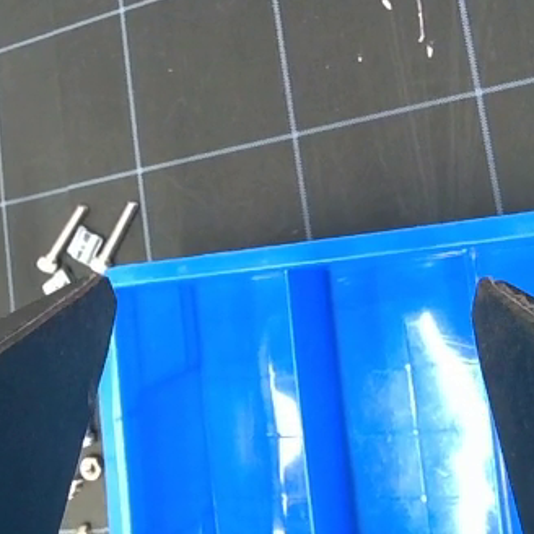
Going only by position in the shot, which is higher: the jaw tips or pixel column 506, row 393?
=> the jaw tips
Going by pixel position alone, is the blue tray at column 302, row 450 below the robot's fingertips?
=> yes
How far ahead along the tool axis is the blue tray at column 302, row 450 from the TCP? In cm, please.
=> ~4.3 cm
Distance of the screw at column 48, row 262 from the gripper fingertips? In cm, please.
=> ~31.0 cm
